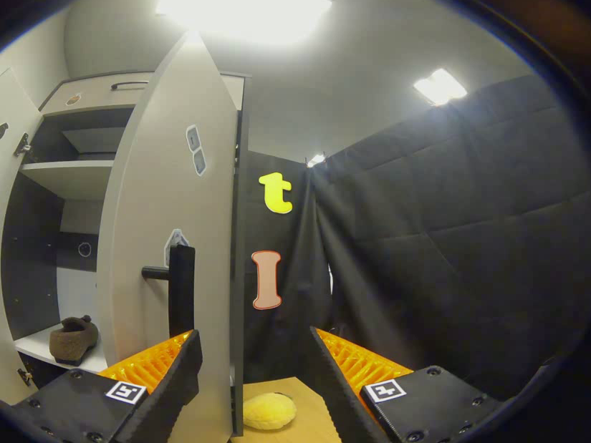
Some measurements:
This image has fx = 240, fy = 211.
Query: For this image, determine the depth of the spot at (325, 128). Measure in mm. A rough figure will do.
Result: The spot at (325, 128) sits about 1313 mm away.
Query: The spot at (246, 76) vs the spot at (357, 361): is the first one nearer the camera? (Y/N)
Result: N
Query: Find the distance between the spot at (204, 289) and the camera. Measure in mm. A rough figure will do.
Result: About 236 mm from the camera.
